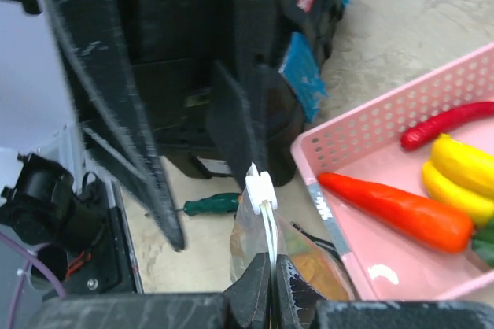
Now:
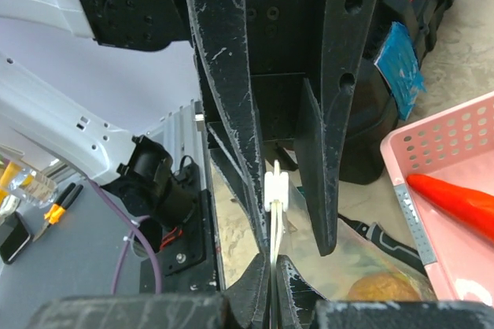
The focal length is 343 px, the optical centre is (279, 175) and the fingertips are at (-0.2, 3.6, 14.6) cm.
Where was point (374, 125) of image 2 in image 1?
[284, 129]
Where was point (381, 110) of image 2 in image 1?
[289, 115]
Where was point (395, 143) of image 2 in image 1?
[304, 145]
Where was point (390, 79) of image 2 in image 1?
[295, 86]
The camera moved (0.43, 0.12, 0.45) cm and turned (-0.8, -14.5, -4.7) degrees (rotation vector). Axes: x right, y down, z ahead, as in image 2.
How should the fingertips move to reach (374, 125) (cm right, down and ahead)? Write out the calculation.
Match in image 1: (284, 129)
Lens distortion: small
With the camera's turn undone = (284, 129) rotated by (0.8, 14.5, 4.7) degrees = (377, 126)
Disparity in x = 377 - 374 = 3 px, too small to triangulate
Depth ≈ 33.9 cm
Right of the camera = (x - centre x) · depth / focal length = (374 - 279) · 33.9 / 343 = 9.4 cm
Down from the camera = (y - centre y) · depth / focal length = (125 - 175) · 33.9 / 343 = -4.9 cm
Offset = (right, down, depth) - fingertips = (9.4, -4.9, 33.9) - (-0.2, 3.6, 14.6) = (9.6, -8.5, 19.3) cm
Between the fingers? no
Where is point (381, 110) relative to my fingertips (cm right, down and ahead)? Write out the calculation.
Match in image 1: (289, 115)
Lens distortion: small
With the camera's turn undone = (289, 115) rotated by (0.8, 14.5, 4.7) degrees = (384, 112)
Disparity in x = 384 - 381 = 3 px, too small to triangulate
Depth ≈ 33.7 cm
Right of the camera = (x - centre x) · depth / focal length = (381 - 279) · 33.7 / 343 = 10.0 cm
Down from the camera = (y - centre y) · depth / focal length = (110 - 175) · 33.7 / 343 = -6.4 cm
Offset = (right, down, depth) - fingertips = (10.0, -6.4, 33.7) - (-0.2, 3.6, 14.6) = (10.2, -10.0, 19.1) cm
Between the fingers? no
